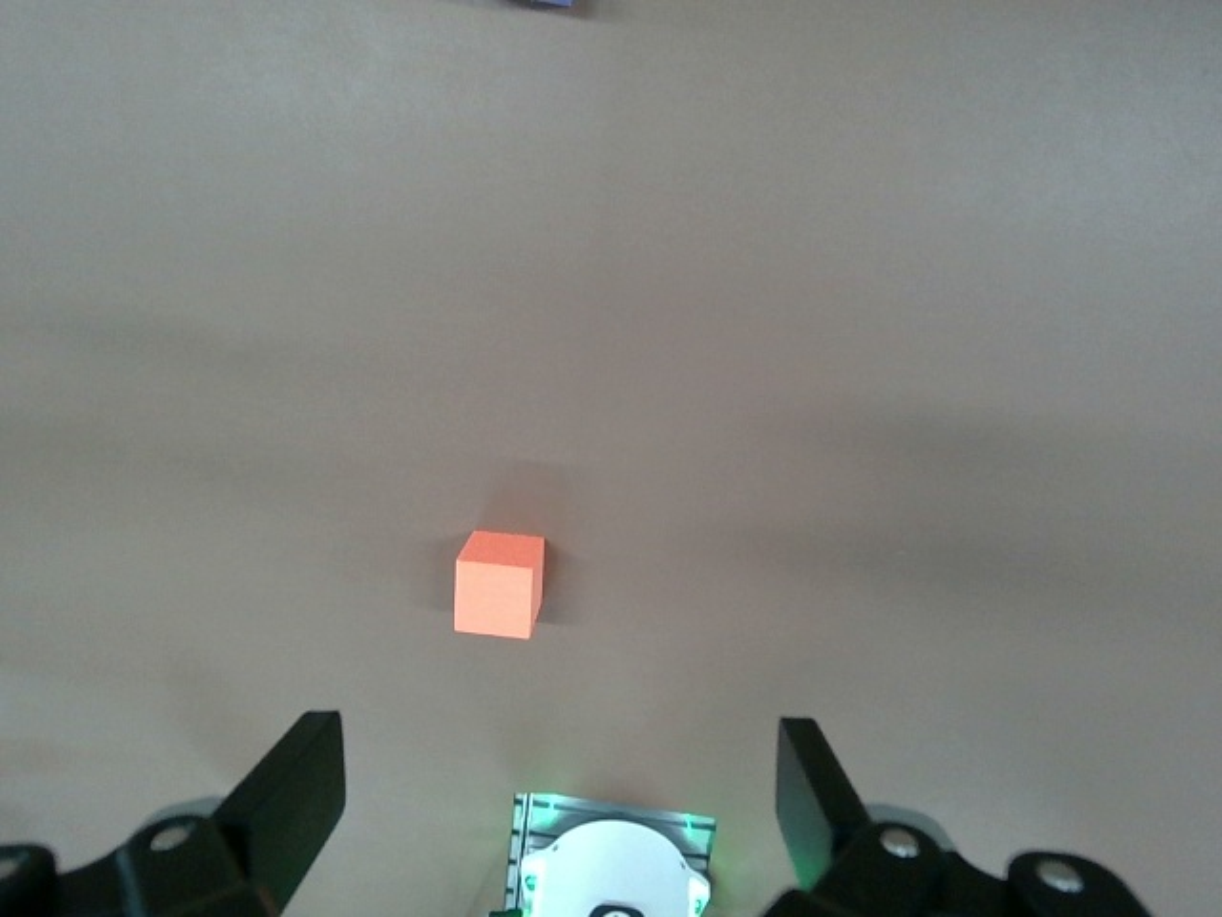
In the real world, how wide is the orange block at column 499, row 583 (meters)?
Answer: Close to 0.068 m.
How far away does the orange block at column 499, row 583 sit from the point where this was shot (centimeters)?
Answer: Estimated at 56.7 cm.
